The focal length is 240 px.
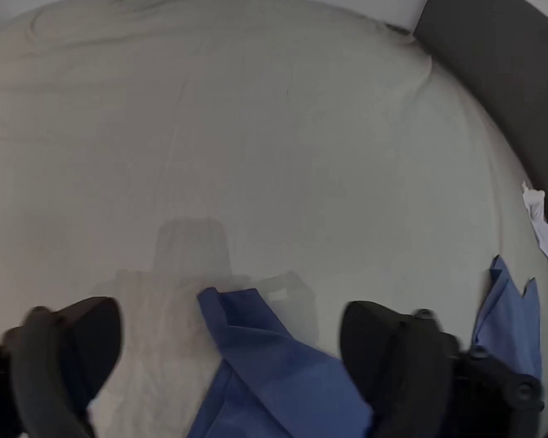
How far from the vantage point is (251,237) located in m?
0.172

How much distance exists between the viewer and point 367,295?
17.6cm

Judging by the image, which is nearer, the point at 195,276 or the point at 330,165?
the point at 195,276

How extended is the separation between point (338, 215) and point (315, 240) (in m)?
0.035

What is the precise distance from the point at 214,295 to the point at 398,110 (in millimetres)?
376

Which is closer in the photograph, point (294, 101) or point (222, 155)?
point (222, 155)

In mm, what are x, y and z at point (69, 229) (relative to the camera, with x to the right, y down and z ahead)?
(-151, 13, 132)

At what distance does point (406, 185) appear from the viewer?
0.245 meters

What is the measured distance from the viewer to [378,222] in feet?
0.689

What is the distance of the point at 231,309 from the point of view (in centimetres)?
14.2

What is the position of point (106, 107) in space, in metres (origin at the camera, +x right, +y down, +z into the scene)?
(-0.178, -0.119, 0.189)

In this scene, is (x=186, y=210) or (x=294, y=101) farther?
(x=294, y=101)

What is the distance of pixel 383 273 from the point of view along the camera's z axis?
18.8cm

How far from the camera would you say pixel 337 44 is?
0.415 m

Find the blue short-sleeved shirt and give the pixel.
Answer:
[270, 375]

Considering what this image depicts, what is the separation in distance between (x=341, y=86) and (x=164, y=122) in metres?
0.261

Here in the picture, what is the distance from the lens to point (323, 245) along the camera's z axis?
185mm

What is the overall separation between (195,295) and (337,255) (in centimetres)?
11.0
